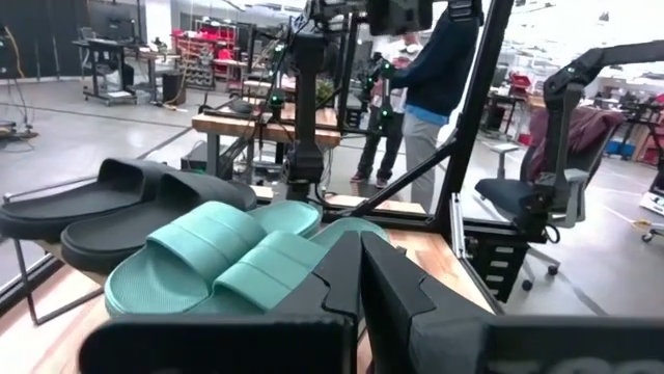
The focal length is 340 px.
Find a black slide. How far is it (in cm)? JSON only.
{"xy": [102, 239], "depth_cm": 32.1}
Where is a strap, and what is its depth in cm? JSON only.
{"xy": [211, 237], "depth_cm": 30.0}
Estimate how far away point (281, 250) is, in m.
0.283
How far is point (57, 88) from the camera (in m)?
4.833
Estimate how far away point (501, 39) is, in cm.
67.1
